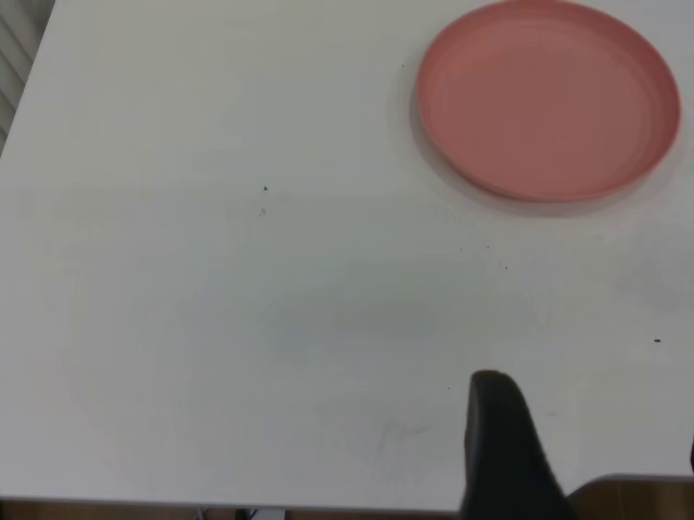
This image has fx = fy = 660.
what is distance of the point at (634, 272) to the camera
47.4 cm from the camera.

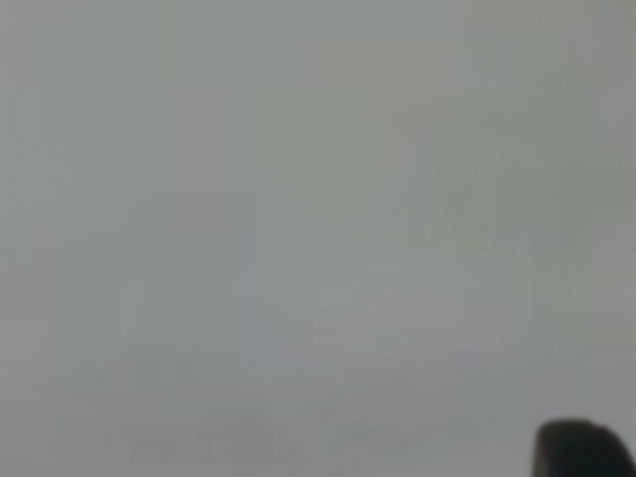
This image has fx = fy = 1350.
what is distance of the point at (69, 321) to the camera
50.2 cm from the camera.

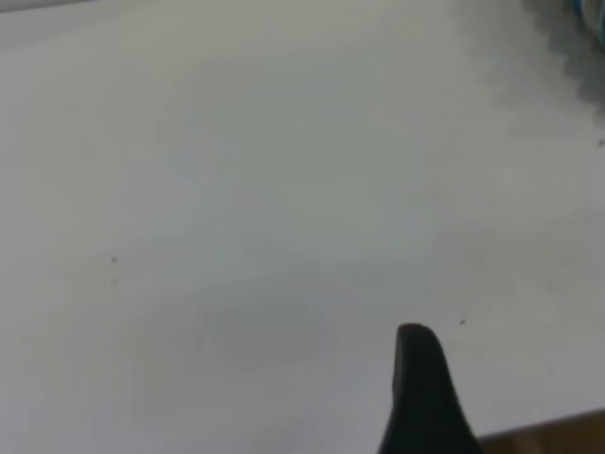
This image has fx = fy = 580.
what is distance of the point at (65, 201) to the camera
53.8 cm from the camera.

